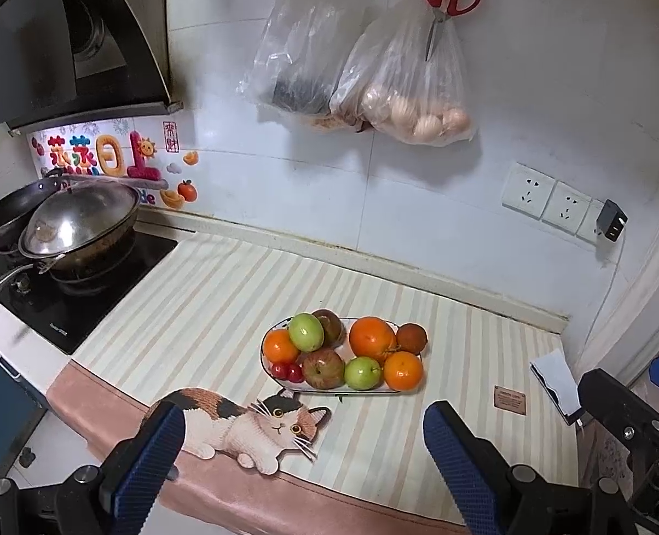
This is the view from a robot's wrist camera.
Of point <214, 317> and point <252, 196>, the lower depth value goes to point <214, 317>.
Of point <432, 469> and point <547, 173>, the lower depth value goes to point <432, 469>.
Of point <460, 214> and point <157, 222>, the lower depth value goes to point <460, 214>.
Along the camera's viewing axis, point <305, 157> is 0.655 m out.
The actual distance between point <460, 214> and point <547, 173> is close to 0.200 m.
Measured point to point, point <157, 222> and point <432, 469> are 0.886 m apart.
